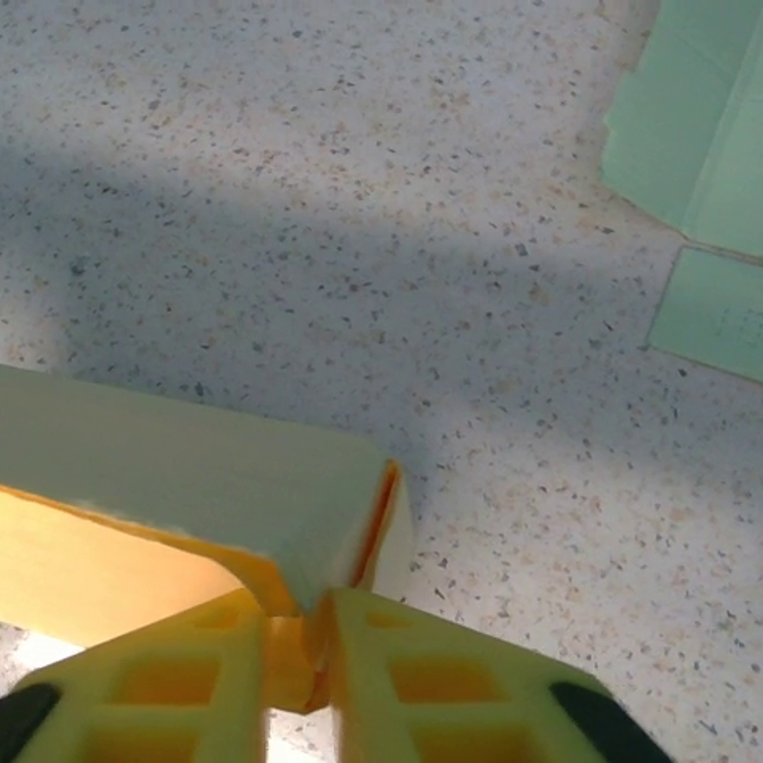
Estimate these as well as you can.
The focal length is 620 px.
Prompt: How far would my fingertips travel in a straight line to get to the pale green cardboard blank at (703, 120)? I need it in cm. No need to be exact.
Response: Looks like 21 centimeters.

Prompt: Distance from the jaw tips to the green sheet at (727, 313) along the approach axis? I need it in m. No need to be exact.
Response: 0.12 meters from the fingertips.

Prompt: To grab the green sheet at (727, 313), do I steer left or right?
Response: Right.

